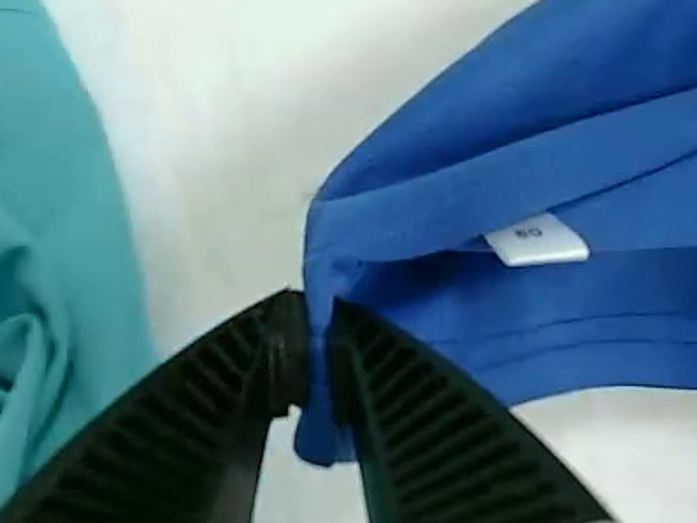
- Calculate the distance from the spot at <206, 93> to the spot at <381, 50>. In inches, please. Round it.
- ~2in
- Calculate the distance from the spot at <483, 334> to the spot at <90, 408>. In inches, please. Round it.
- ~4in
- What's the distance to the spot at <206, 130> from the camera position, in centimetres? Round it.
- Roughly 25cm from the viewpoint.
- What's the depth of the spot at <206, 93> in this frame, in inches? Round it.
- About 10in from the camera.
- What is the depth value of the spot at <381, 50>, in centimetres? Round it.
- Depth: 23cm.
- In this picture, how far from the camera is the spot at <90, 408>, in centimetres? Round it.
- Depth: 21cm.
